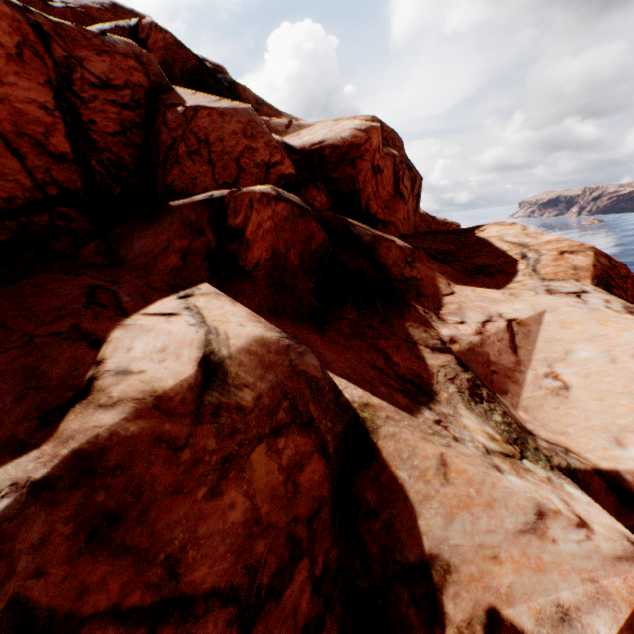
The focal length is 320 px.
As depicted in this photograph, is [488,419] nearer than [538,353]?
Yes

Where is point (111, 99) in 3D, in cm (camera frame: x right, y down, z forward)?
(-751, -795, 1159)

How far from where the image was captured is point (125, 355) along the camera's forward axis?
442cm

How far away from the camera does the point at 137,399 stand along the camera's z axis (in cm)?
386

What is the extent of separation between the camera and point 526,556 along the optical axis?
418 centimetres

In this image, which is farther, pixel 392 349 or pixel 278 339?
pixel 392 349

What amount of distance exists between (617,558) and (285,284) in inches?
311

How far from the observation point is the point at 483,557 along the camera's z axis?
4.22 meters

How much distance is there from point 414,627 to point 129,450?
4.03m

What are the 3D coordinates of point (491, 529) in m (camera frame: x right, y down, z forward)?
(2.42, 2.95, 4.39)

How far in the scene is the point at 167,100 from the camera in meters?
12.6

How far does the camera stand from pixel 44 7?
17.7m

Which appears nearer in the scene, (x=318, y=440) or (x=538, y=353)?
(x=318, y=440)

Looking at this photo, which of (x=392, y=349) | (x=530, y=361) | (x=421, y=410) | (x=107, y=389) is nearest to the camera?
(x=107, y=389)

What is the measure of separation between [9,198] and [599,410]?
1700 cm

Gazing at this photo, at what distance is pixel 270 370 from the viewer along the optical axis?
4.86m

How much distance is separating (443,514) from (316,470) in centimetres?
193

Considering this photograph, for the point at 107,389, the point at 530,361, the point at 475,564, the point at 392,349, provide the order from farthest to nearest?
the point at 530,361
the point at 392,349
the point at 475,564
the point at 107,389

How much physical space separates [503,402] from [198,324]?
7125 mm

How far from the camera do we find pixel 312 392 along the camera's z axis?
198 inches

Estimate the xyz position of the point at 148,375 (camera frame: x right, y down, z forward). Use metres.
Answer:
(-2.23, 0.78, 4.18)

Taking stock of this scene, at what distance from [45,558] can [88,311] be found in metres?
3.64

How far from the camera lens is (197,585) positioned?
11.3ft
